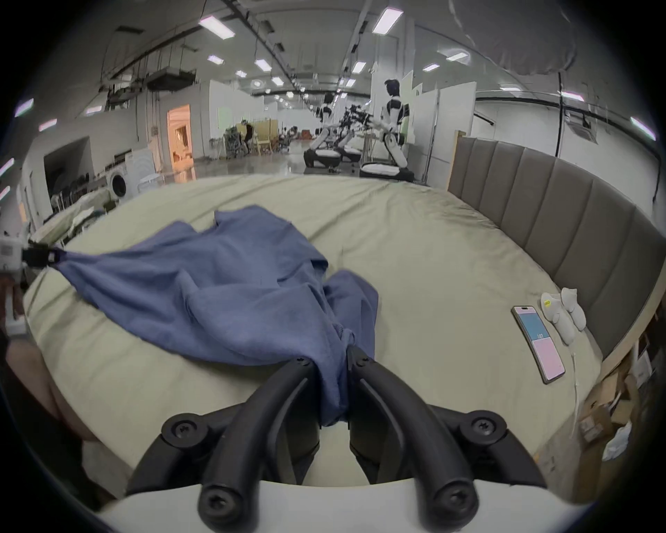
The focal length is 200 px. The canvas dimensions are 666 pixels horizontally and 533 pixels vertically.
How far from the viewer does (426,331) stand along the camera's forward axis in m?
0.235

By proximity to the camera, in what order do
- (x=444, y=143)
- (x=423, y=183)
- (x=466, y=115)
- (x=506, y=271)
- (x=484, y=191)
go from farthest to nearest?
(x=423, y=183) → (x=444, y=143) → (x=466, y=115) → (x=484, y=191) → (x=506, y=271)

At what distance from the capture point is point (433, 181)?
276.3cm

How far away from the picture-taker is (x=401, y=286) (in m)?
0.302

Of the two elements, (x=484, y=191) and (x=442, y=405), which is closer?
(x=442, y=405)

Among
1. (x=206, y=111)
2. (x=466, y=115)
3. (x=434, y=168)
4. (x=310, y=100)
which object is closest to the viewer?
(x=466, y=115)

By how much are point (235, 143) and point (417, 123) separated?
5276mm

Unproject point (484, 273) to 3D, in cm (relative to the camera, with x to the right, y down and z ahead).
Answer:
(33.0, 1.6, 35.0)

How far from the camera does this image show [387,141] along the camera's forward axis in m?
2.150

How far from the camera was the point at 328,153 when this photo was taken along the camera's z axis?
342.4 centimetres

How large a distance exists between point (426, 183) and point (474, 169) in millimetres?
2708

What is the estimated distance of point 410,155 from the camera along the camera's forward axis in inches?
132.81

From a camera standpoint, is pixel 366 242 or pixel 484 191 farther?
pixel 484 191

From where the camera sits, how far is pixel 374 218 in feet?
1.669

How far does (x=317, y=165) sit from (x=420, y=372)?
3984 millimetres

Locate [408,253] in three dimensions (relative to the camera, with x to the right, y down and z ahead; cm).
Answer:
(15.3, -2.6, 38.3)

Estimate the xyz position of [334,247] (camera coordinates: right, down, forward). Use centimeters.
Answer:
(0.3, -3.6, 37.6)

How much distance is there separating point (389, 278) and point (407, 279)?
31 mm

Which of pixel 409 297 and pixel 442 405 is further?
pixel 409 297

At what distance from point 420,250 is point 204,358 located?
0.416 metres

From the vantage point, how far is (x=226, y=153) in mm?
5268

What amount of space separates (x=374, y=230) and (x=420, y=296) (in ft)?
0.700

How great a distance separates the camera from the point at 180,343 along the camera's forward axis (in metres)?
0.154
